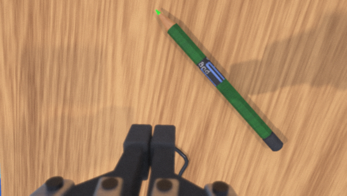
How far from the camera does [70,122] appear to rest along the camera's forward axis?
0.200 meters

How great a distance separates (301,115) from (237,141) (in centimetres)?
4.4

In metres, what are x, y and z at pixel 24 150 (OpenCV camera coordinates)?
(-0.137, 0.048, 0.221)

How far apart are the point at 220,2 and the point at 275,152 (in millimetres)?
106

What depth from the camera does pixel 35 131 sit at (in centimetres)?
21.2

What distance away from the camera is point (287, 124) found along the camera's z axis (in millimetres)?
158

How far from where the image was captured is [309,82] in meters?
0.148

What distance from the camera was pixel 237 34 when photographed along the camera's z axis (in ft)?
0.494

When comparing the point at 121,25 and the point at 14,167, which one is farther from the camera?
the point at 14,167

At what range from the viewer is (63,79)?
7.49 inches

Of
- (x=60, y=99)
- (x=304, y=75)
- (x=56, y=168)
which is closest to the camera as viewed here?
(x=304, y=75)

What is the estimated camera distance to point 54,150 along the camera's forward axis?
0.212 m

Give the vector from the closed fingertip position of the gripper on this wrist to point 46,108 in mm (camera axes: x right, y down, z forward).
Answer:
(-97, -11, 92)

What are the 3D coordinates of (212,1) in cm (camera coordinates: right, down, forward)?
(2.4, -6.0, 14.9)

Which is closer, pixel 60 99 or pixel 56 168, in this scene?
pixel 60 99

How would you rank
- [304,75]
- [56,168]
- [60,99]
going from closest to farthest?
[304,75] < [60,99] < [56,168]

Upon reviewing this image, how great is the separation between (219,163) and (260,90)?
0.062 metres

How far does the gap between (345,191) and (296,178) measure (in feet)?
0.103

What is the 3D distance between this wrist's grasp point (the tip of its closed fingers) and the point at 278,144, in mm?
90

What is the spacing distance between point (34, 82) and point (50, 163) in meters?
0.075

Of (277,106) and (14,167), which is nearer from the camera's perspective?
(277,106)

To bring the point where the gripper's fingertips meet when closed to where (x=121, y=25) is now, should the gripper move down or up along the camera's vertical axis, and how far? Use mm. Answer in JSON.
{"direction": "up", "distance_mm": 70}

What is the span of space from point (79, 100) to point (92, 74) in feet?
0.085

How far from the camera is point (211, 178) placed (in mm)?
182

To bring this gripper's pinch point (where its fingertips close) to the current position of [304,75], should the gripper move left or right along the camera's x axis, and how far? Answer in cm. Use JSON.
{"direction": "right", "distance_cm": 8.9}

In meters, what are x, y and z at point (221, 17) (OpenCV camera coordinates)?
(0.030, -0.050, 0.150)

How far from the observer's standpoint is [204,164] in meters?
0.180
